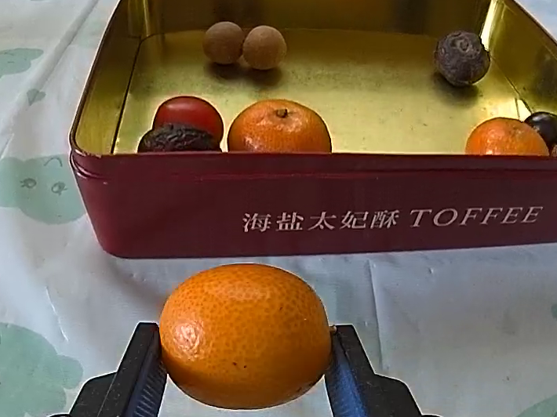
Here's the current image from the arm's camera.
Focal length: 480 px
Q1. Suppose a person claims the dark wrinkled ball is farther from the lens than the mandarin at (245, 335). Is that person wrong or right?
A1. right

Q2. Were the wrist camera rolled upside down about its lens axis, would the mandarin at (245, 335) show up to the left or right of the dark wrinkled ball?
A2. right

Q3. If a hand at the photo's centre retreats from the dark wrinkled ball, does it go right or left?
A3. left

